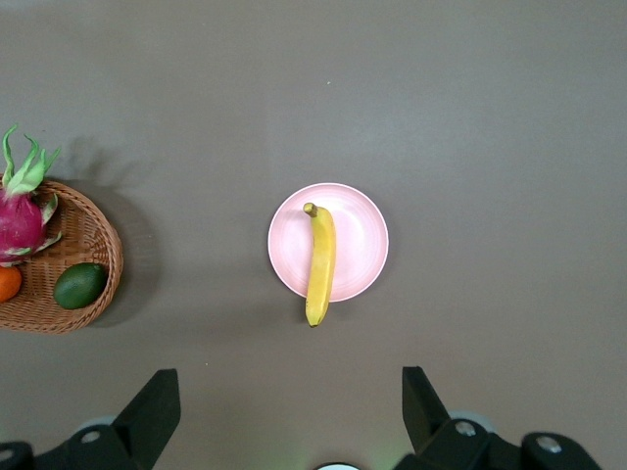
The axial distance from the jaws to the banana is 420 millimetres.
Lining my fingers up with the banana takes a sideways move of 27 millimetres to the right.
